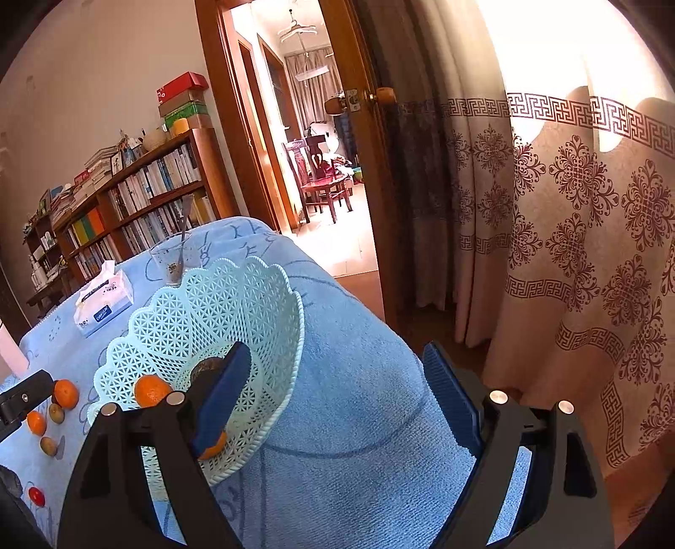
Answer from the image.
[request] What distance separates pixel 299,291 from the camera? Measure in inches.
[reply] 9
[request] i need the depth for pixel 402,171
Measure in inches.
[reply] 35
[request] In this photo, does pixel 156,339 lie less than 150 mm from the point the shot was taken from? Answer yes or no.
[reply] no
